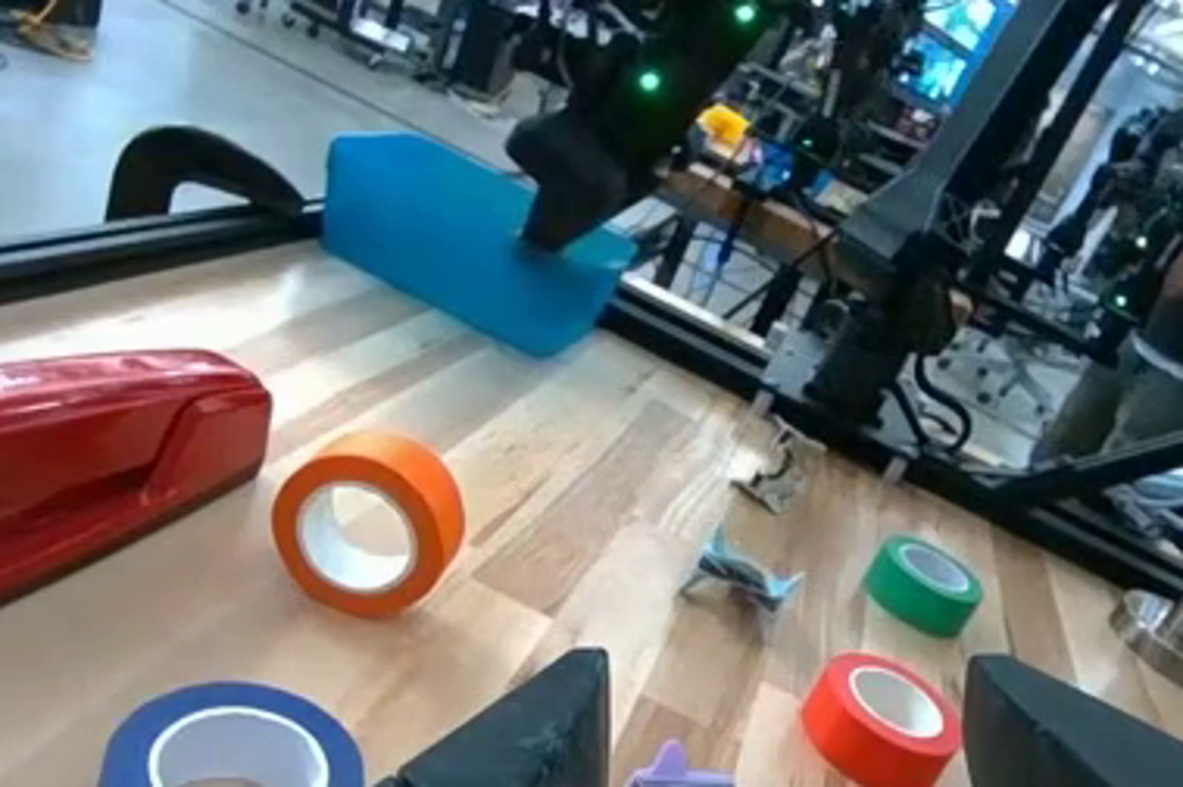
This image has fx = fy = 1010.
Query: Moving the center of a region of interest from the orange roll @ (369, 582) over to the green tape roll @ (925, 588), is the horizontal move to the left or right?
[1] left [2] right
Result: [2]
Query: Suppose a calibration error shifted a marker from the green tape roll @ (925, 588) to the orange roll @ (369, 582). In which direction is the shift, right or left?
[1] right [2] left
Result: [2]
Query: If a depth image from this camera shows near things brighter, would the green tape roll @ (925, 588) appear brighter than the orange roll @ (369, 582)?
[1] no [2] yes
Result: [1]
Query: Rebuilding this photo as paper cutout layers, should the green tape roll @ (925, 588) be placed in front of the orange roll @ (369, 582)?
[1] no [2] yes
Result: [1]
